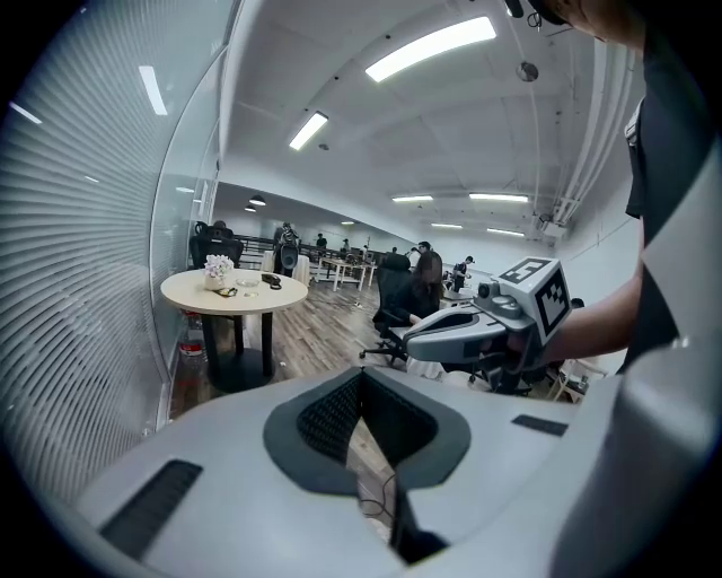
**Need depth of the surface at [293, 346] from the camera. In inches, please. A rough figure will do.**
66 in.

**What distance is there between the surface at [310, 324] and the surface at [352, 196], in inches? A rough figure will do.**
163 in.

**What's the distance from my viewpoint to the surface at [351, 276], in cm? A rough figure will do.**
526 cm.

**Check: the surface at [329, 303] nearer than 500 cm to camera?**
Yes.

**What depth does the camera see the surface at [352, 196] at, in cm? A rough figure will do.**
483 cm.

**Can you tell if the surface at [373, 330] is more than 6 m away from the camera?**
No.

